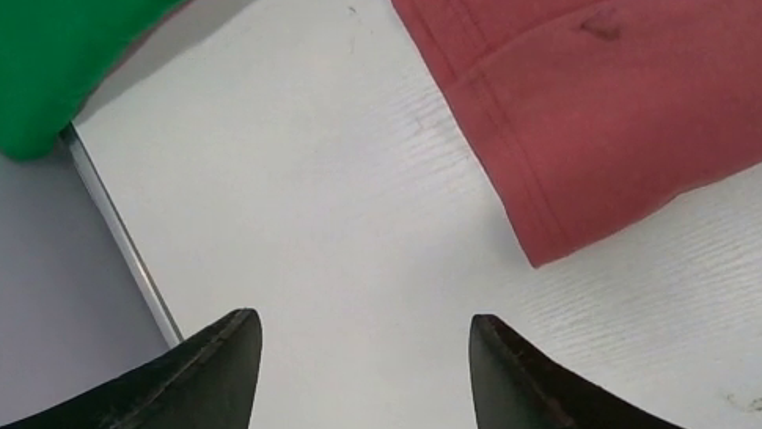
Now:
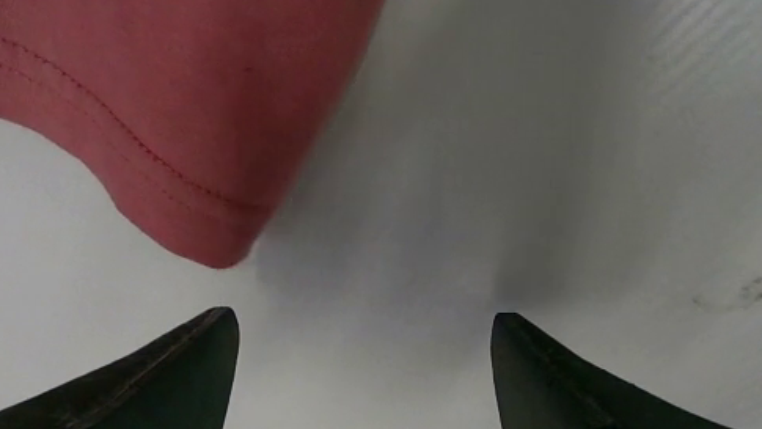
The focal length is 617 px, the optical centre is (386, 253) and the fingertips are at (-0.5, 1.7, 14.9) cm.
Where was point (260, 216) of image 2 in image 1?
[566, 246]
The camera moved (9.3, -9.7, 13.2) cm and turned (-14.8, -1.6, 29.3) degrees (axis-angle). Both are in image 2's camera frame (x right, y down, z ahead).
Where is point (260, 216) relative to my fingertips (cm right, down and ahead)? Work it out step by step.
Same point in image 1: (566, 246)
Lens distortion: small
With the camera's turn undone = (566, 246) rotated by (14.8, 1.6, -29.3) degrees = (525, -11)
Parallax in x = 525 − 260 = 265 px
Pixels from centre = 525 − 386 = 139 px
Depth = (focal length × move right − pixels from centre × move ahead) / parallax = (617 × 9.3 − 139 × 13.2) / 265 = (5738.1 − 1834.8) / 265 = 3903.3 / 265 = 14.7 cm
Right of the camera = (x − centre x) × depth / focal length = (260 − 386) × 14.7 / 617 = -3.0 cm
Down from the camera = (y − centre y) × depth / focal length = (216 − 253) × 14.7 / 617 = -0.9 cm
Offset = (right, down, depth) − fingertips = (-3.0, -0.9, 14.7) − (-0.5, 1.7, 14.9) = (-2.5, -2.6, -0.2) cm
Would the fingertips close on that exact spot? no
